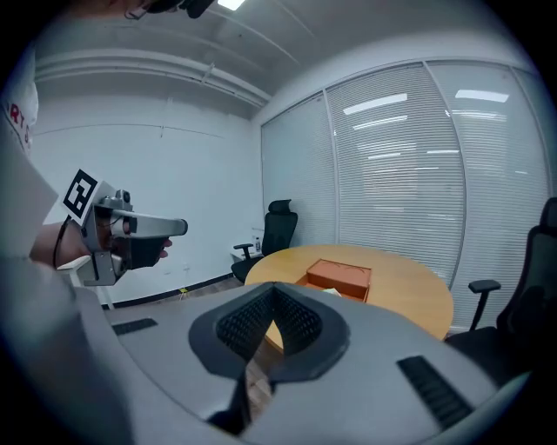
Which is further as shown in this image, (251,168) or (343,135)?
(251,168)

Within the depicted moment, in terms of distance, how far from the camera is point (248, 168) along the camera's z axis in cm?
201.0

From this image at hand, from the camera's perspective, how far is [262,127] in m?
1.813

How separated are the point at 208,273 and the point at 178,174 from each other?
1380mm

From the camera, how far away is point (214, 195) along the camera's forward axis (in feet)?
5.534

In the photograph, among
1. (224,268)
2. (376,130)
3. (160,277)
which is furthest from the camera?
(224,268)

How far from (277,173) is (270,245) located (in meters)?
0.948

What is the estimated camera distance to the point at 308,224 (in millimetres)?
1454

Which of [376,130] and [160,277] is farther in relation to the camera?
[160,277]

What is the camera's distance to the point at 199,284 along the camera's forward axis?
157.2 cm

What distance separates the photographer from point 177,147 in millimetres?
1277

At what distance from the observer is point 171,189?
1300 millimetres

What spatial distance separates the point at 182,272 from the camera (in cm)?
142.2

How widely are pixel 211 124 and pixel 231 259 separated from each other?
6.649 ft

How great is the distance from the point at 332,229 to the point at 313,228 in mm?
224

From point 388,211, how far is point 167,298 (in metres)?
2.587

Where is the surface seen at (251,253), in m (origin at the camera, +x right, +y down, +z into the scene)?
(-0.374, 0.480, 1.828)

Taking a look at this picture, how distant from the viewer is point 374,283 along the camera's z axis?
460 mm

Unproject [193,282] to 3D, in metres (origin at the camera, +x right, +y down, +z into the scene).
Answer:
(-1.152, 0.851, 1.520)

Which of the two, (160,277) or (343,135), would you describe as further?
(160,277)

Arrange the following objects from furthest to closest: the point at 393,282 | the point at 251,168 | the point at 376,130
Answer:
1. the point at 251,168
2. the point at 376,130
3. the point at 393,282

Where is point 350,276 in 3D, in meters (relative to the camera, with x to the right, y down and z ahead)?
(0.273, 0.216, 0.439)

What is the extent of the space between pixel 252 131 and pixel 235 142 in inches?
16.19
